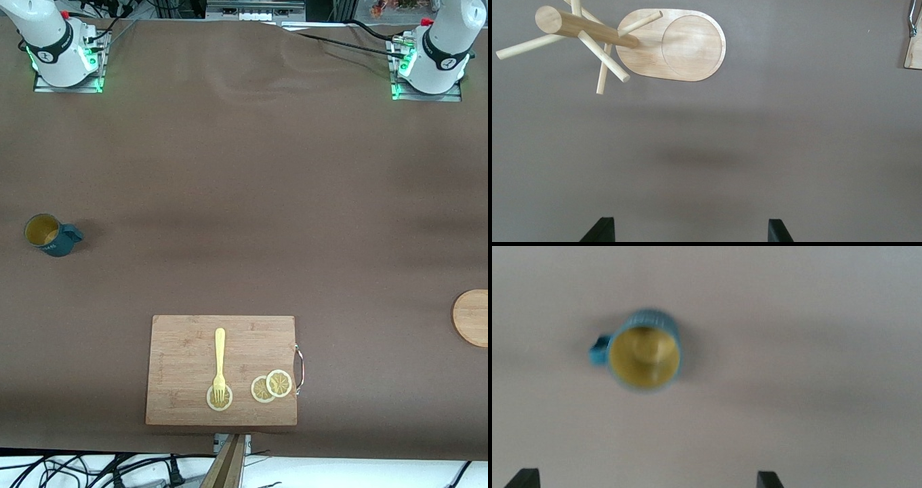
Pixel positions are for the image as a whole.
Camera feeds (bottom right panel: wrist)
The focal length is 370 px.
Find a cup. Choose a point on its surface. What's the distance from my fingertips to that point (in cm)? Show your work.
Where the fingertips would meet: pixel (652, 479), depth ≈ 16.4 cm
Cup: pixel (643, 349), depth ≈ 49.9 cm
Forward = object depth − fingertip depth = 49.9 − 16.4 = 33.5 cm
Right of the fingertips ≈ -3.3 cm
Down from the fingertips ≈ -5.3 cm
Total distance = √(forward² + right² + down²) = √(33.5² + (-3.3)² + (-5.3)²) = 34.1 cm
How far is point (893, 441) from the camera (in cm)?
53.2
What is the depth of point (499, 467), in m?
0.56
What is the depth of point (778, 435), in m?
0.54
